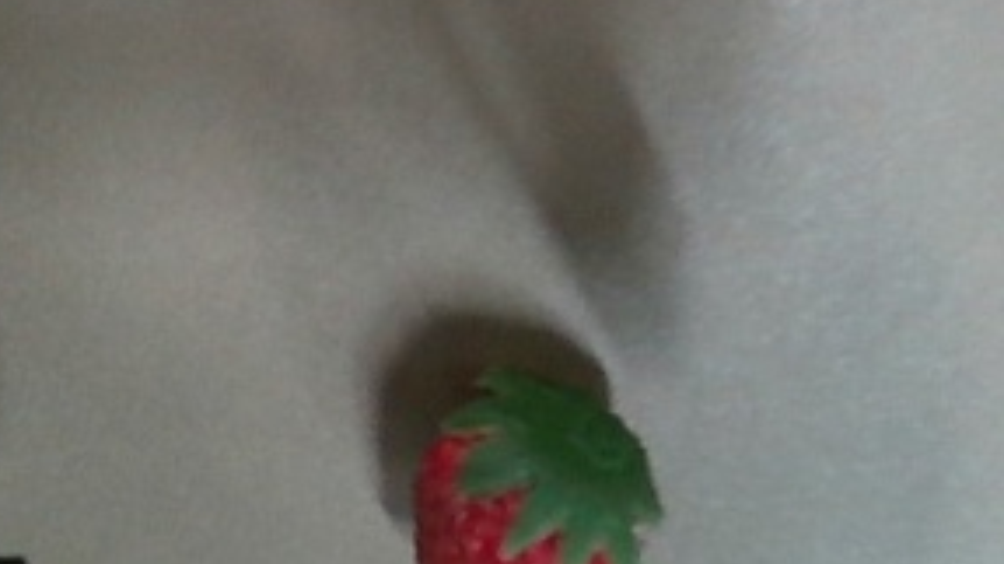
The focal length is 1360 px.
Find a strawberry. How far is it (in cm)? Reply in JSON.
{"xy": [533, 488], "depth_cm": 16.1}
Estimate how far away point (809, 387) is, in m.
0.18
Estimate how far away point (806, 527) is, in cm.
19.5
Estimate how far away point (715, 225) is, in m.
0.17
